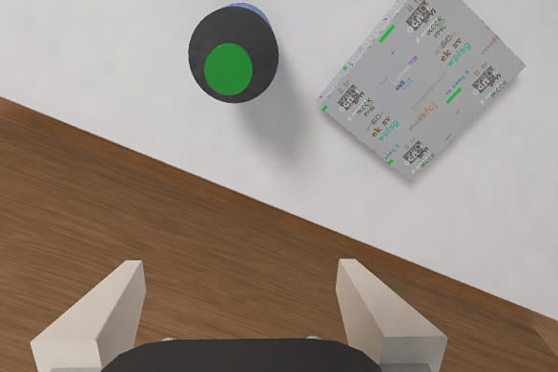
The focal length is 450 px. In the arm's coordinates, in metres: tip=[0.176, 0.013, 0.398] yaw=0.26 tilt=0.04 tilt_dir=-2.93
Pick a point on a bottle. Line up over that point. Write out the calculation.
Bottle: pixel (232, 58)
Where the gripper would land: (252, 87)
Gap right in the picture ≈ -0.010 m
Gap up in the picture ≈ 0.056 m
Picture right, in the arm's axes = (cos(yaw), sin(yaw)) = (cos(0.26), sin(0.26)) = (0.966, 0.257)
Picture up, in the arm's axes = (-sin(yaw), cos(yaw)) = (-0.257, 0.966)
Move = gap right × picture right + gap up × picture up = -0.010 × (0.966, 0.257) + 0.056 × (-0.257, 0.966) = (-0.024, 0.052) m
Target = tip + move = (0.176, 0.013) + (-0.024, 0.052) = (0.152, 0.065) m
Length of the move = √((-0.024)² + 0.052²) = 0.057 m
Lined up before the move (within 0.02 m)? 0.057 ≥ 0.02, so no
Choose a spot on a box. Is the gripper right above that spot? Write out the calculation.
Box: pixel (419, 80)
Where the gripper would land: (252, 87)
Gap right in the picture ≈ 0.170 m
Gap up in the picture ≈ 0.015 m
Picture right, in the arm's axes = (cos(yaw), sin(yaw)) = (cos(0.26), sin(0.26)) = (0.966, 0.257)
Picture up, in the arm's axes = (-sin(yaw), cos(yaw)) = (-0.257, 0.966)
Move = gap right × picture right + gap up × picture up = 0.170 × (0.966, 0.257) + 0.015 × (-0.257, 0.966) = (0.160, 0.058) m
Target = tip + move = (0.176, 0.013) + (0.160, 0.058) = (0.336, 0.071) m
Length of the move = √(0.160² + 0.058²) = 0.170 m
Lined up (within 0.02 m)? 0.170 ≥ 0.02, so no
